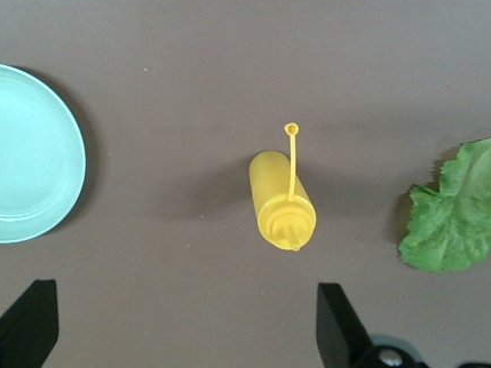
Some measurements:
Taking error as where the robot ended minus where it should be, in image x increasing rightward: if it should be at the green lettuce leaf near column 454, row 222 but ended at the yellow squeeze bottle near column 284, row 210, is the error negative or positive?

negative

If I'm facing the camera, should I look to my left or right of the yellow squeeze bottle near column 284, row 210 to find the green lettuce leaf near column 454, row 222?

left

